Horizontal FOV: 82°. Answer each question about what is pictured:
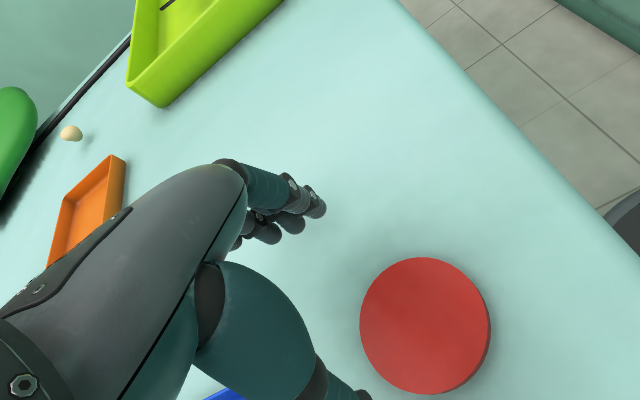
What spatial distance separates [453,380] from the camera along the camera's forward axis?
19.1 cm

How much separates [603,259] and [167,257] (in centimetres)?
20.1

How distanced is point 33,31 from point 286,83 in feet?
5.886

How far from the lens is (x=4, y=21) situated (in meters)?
1.545

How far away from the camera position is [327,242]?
0.285 meters

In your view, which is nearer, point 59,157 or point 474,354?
point 474,354

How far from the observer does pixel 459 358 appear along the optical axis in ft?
0.634

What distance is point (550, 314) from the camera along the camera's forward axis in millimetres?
186

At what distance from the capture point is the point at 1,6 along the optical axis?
1.504 meters

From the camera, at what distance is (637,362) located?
6.33 inches

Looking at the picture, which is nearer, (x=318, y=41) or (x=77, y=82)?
(x=318, y=41)

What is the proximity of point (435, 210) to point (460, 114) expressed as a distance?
76 mm

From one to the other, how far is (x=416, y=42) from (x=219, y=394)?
1.041 feet

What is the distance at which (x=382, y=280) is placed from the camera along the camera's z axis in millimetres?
237

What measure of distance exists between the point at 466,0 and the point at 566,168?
2.556 feet

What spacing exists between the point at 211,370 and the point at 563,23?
1.354 meters

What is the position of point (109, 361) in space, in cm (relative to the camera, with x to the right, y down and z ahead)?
(-3.8, 3.0, 6.7)

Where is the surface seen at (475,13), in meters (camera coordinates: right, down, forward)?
(0.543, -0.651, 1.288)

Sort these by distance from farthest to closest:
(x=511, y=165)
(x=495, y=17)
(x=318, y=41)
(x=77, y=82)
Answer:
(x=77, y=82), (x=495, y=17), (x=318, y=41), (x=511, y=165)

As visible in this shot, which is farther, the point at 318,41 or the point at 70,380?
the point at 318,41

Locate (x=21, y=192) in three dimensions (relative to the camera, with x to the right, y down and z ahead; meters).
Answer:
(-0.683, -0.017, 0.845)

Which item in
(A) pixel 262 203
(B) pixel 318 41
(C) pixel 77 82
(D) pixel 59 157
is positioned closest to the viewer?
(A) pixel 262 203

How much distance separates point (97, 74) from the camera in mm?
871
